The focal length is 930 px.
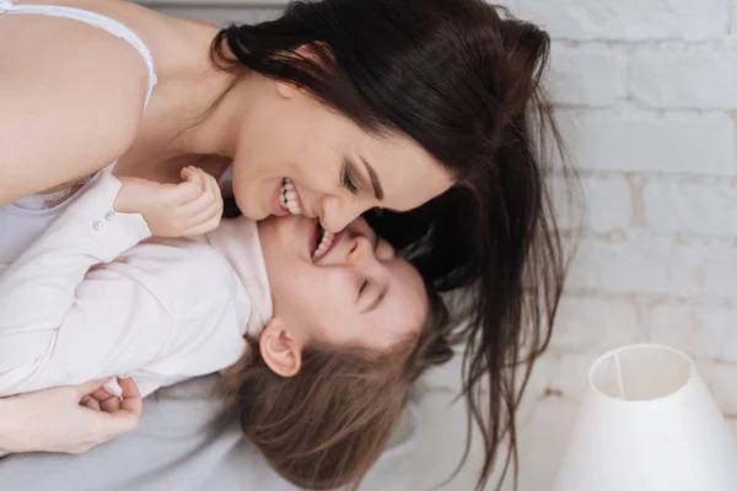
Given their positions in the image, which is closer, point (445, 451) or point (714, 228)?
point (714, 228)

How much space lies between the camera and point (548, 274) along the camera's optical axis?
1640 millimetres

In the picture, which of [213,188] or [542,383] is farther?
[542,383]

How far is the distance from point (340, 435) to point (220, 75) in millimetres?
604

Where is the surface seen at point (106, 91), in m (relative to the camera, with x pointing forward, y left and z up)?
(1.09, 0.31, 0.18)

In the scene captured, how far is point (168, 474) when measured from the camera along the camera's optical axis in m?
1.38

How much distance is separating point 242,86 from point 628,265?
2.43ft

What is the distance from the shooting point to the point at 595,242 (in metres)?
1.62

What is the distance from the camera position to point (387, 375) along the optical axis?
1543 millimetres

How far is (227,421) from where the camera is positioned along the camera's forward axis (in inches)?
60.3

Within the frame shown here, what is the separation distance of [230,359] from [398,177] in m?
0.45

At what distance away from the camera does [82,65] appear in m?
1.07

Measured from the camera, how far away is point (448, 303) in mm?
1768

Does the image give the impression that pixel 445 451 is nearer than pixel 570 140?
No

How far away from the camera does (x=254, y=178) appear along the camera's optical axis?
1350 millimetres

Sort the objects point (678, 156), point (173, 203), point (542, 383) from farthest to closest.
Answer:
point (542, 383) → point (678, 156) → point (173, 203)

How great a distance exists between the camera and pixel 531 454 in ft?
5.83

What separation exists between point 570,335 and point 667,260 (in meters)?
0.23

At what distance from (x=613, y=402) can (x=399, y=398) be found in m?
0.41

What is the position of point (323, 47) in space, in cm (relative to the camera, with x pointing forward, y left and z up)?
(124, 6, 26)

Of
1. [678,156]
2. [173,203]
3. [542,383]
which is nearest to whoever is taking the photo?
[173,203]

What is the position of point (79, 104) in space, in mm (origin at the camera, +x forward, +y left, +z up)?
(1054, 327, 159)

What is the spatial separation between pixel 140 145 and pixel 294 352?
413mm
